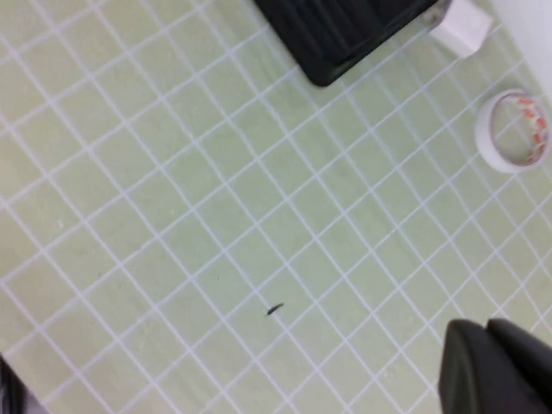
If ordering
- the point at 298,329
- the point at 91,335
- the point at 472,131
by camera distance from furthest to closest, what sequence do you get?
the point at 472,131 > the point at 298,329 > the point at 91,335

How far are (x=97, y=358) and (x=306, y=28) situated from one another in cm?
35.4

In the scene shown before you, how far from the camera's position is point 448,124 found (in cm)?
58.3

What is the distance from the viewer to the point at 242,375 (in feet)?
1.60

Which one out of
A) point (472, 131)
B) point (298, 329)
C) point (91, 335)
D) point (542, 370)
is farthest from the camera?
point (472, 131)

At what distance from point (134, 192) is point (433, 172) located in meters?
0.32

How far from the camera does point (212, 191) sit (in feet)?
1.62

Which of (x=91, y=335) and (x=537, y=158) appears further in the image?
(x=537, y=158)

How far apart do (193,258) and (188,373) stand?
103 millimetres

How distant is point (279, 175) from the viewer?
51.5 cm

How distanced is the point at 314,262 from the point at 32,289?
254mm

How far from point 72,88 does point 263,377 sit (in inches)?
12.32

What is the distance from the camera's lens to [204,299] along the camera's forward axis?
1.583 ft

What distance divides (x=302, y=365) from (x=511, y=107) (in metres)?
0.38

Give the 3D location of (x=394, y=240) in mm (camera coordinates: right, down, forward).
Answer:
(126, 23, 551)

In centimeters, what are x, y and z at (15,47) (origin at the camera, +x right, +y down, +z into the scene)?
(-22.0, -14.5, 44.7)

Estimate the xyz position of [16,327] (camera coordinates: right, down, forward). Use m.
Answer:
(-0.211, 0.089, 0.432)

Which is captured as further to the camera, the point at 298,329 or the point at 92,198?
the point at 298,329

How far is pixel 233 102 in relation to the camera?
0.51 m

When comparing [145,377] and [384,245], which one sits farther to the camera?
[384,245]

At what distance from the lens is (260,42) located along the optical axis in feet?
1.70

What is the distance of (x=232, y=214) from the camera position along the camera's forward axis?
1.631 ft

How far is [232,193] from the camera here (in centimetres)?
49.9
